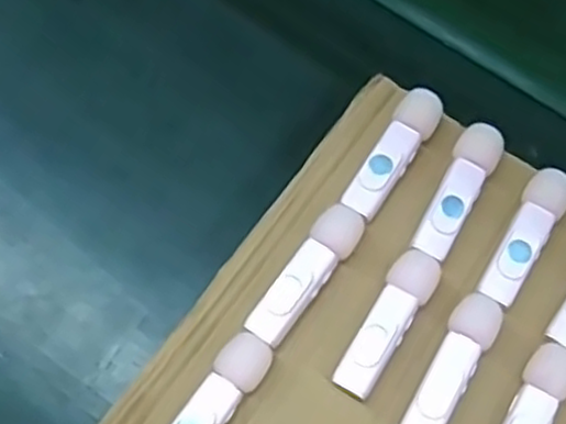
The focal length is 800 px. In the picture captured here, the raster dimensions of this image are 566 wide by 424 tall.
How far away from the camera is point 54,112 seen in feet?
1.394

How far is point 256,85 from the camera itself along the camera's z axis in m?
0.431

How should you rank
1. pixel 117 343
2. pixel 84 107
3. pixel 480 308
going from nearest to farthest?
pixel 480 308 → pixel 117 343 → pixel 84 107

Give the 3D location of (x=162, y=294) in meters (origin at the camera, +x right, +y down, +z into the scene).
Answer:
(-0.057, 0.039, 0.386)

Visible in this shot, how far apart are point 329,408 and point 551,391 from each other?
8.8cm

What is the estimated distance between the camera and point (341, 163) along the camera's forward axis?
14.13 inches

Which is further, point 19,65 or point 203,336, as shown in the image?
point 19,65

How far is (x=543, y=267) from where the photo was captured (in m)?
0.328

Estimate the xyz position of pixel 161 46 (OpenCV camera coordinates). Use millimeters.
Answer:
(-65, -88, 436)

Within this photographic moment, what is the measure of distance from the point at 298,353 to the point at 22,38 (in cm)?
23.6

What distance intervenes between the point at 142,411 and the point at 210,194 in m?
0.122

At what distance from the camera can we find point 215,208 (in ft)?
1.317

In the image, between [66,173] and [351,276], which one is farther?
[66,173]

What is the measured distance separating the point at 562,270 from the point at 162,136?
21.1cm

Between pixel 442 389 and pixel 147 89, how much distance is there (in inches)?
8.81

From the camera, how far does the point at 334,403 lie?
0.319m

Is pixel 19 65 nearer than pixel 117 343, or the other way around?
pixel 117 343

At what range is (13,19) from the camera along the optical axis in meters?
0.443

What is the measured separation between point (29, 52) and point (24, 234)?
10.4cm

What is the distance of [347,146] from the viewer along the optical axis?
1.185 feet

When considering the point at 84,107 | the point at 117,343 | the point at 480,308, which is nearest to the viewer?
the point at 480,308

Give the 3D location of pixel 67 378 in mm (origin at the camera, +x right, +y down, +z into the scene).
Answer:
(-98, 76, 374)

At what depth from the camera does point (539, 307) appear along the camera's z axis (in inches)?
12.68
